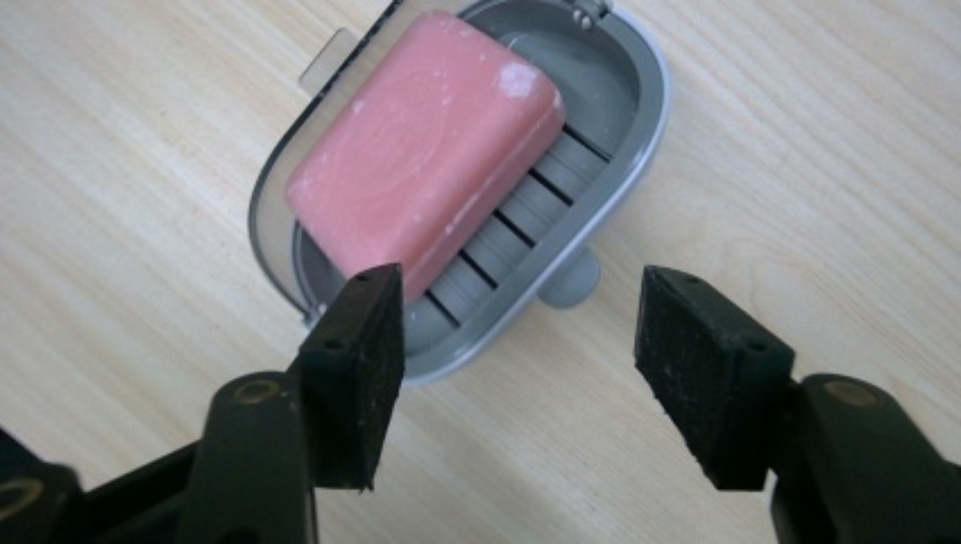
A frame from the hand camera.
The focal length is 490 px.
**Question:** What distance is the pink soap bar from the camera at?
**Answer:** 155 mm

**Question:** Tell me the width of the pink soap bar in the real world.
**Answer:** 60 mm

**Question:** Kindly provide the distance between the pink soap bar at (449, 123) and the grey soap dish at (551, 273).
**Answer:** 57 mm

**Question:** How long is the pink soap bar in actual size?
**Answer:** 88 mm

